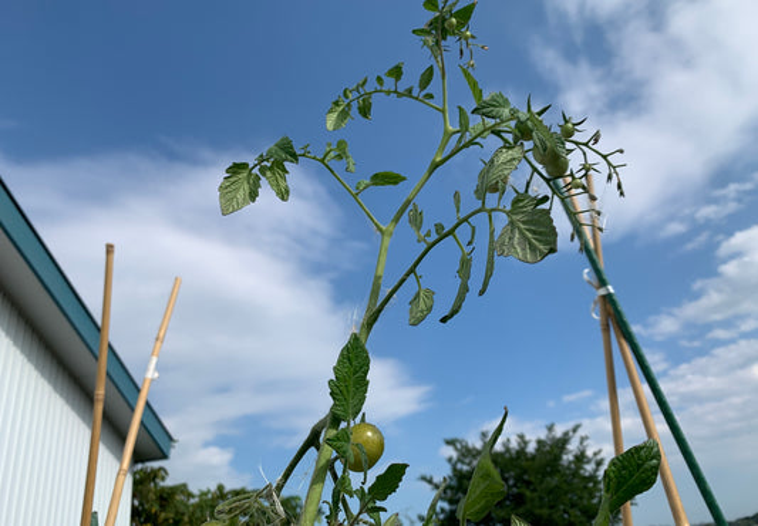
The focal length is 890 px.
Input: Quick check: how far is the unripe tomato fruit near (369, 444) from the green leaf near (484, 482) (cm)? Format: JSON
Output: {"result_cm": 8.4}
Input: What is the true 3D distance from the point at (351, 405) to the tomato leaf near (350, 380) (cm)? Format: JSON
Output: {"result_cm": 1.7}
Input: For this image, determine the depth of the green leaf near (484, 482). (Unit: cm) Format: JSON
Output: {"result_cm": 49.2}
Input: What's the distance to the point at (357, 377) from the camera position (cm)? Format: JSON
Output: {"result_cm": 53.4}
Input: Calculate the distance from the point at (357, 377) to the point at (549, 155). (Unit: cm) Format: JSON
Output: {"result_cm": 21.1}
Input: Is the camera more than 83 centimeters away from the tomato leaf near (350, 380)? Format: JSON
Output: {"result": false}
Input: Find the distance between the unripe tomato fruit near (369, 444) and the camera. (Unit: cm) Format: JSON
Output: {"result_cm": 54.5}
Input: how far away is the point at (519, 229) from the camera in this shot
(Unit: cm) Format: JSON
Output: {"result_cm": 56.9}
